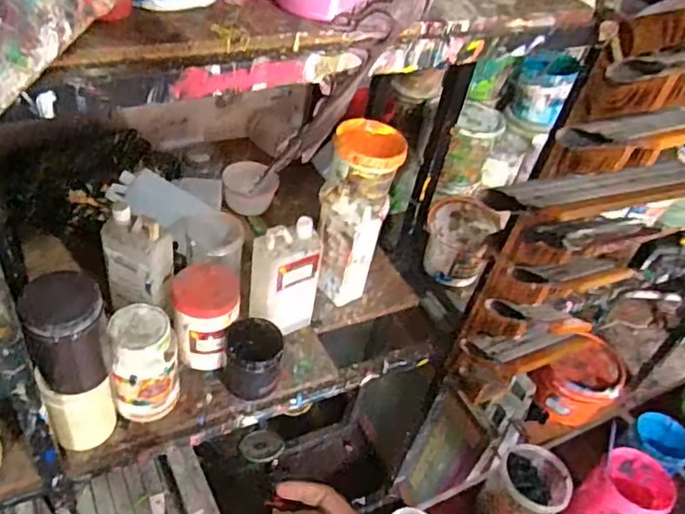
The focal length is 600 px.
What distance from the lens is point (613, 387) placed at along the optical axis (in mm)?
1669

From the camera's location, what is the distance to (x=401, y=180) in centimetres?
139.5

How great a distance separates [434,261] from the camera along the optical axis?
115.5cm

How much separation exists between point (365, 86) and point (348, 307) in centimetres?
43.2

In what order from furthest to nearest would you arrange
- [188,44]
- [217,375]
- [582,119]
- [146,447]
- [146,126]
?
[146,126] > [217,375] > [146,447] > [582,119] > [188,44]

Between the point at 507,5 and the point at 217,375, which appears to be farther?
the point at 217,375

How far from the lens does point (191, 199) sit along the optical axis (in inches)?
42.57

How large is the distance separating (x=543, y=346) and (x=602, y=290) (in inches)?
13.95

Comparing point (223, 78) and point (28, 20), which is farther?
point (223, 78)

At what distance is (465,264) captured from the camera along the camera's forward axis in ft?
3.742

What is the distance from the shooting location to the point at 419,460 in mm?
1352

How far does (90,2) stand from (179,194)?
33.92 inches

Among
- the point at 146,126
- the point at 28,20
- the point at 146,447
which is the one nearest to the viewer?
the point at 28,20

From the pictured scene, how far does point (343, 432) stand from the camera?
5.237 feet

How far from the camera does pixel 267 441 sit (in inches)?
61.41

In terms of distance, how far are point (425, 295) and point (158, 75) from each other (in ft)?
3.167

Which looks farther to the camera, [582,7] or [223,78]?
[582,7]

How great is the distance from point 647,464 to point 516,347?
0.233 metres

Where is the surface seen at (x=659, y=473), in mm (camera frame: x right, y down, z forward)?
(437, 304, 879)

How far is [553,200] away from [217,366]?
1.767ft

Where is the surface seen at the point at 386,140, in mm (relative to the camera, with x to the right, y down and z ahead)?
(72, -205, 1085)

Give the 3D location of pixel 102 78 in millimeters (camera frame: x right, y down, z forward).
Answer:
(-187, -138, 451)

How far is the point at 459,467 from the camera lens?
1.278m
